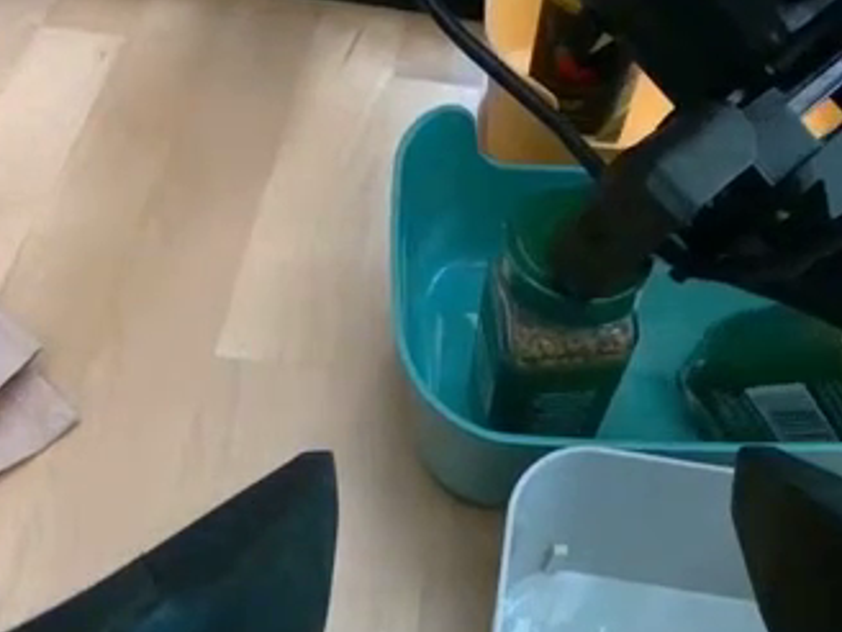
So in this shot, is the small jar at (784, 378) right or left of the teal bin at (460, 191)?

right

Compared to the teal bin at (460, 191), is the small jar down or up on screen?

down

